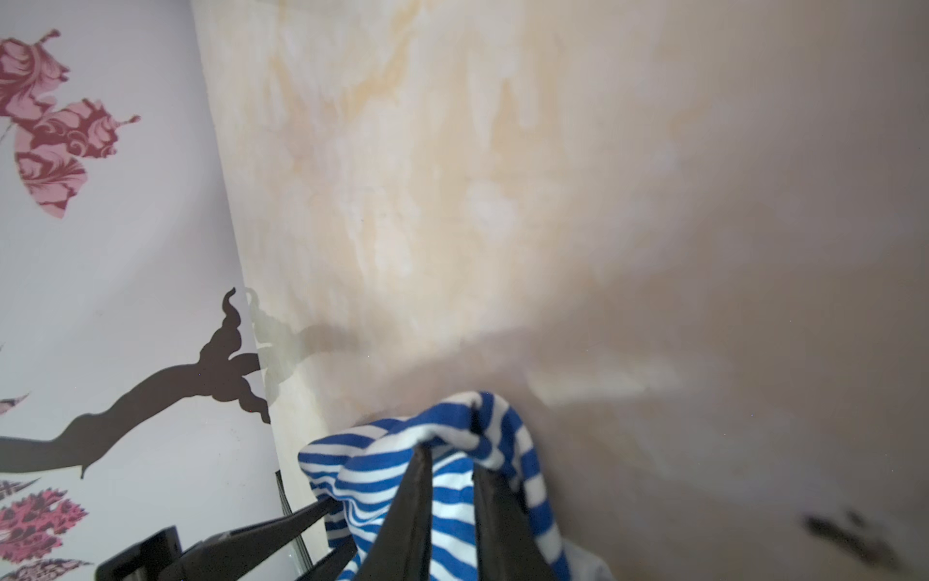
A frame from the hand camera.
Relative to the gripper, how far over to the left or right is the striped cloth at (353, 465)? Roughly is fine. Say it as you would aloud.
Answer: left: four centimetres
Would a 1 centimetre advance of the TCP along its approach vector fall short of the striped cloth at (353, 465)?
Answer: yes
